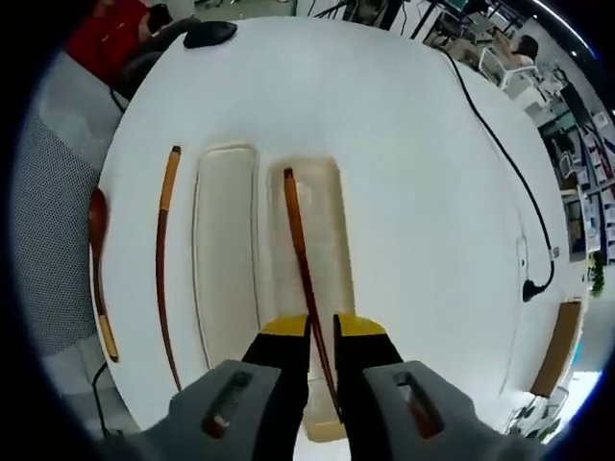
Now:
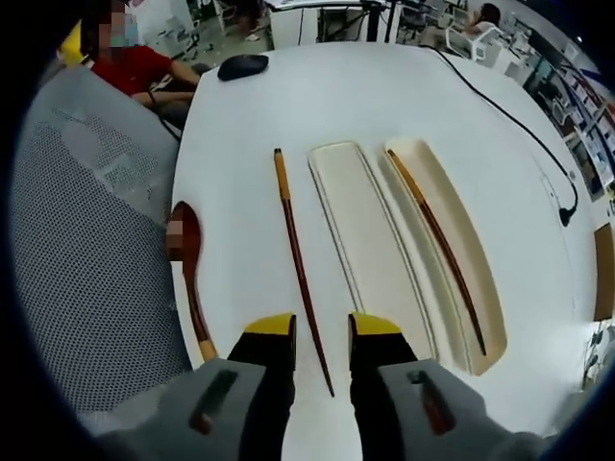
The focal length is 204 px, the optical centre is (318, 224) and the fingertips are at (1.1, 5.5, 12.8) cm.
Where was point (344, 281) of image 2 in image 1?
[192, 305]
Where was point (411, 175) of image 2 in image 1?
[300, 209]
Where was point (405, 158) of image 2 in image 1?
[305, 186]
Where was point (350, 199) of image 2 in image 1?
[219, 222]
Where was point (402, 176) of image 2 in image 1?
[286, 208]
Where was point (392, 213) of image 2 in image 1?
[259, 253]
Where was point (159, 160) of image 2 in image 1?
[106, 124]
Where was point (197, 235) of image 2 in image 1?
[103, 221]
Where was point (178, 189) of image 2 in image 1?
[107, 165]
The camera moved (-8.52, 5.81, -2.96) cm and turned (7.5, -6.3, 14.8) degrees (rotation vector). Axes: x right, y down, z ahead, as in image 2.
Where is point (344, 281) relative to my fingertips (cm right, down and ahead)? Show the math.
In image 1: (192, 305)
Lens distortion: too large to triangulate
Depth by eye ≈ 15.7 cm
Right of the camera ≈ 2.1 cm
Down from the camera ≈ 4.6 cm
Offset = (right, down, depth) − fingertips = (2.1, 4.6, 15.7) − (1.1, 5.5, 12.8) = (1.0, -0.9, 2.9) cm
Would the fingertips close on that exact spot? no
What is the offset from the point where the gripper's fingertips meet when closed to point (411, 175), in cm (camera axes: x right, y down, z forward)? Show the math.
In image 1: (300, 209)
Lens distortion: too large to triangulate
Depth by eye ≈ 18.2 cm
Right of the camera ≈ 9.2 cm
Down from the camera ≈ -4.9 cm
Offset = (right, down, depth) − fingertips = (9.2, -4.9, 18.2) − (1.1, 5.5, 12.8) = (8.1, -10.4, 5.4) cm
Would the fingertips close on that exact spot? no
